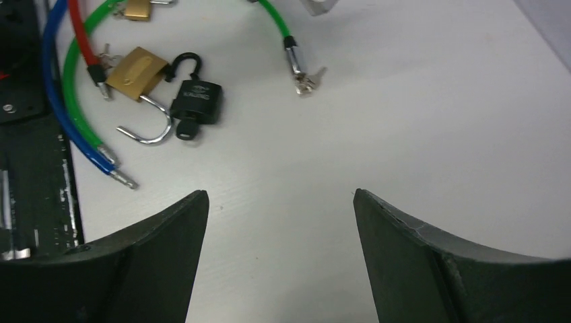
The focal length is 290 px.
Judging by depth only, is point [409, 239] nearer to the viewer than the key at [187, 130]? yes
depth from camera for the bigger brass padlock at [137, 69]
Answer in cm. 37.0
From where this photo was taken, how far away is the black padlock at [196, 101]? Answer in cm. 35.1
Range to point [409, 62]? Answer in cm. 42.4
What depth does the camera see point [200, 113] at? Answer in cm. 34.7
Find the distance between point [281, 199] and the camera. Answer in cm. 34.6
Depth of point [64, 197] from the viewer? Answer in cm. 32.9
